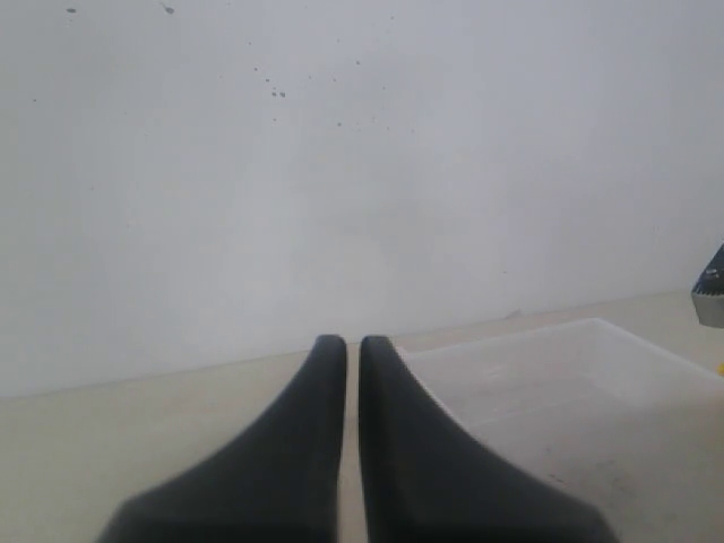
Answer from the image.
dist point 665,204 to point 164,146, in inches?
approximately 26.9 inches
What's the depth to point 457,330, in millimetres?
approximately 766 millimetres
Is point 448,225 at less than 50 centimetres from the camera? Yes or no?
no
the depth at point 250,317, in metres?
approximately 0.715 metres
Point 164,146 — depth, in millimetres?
approximately 648 millimetres
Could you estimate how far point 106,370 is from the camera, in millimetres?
approximately 697 millimetres
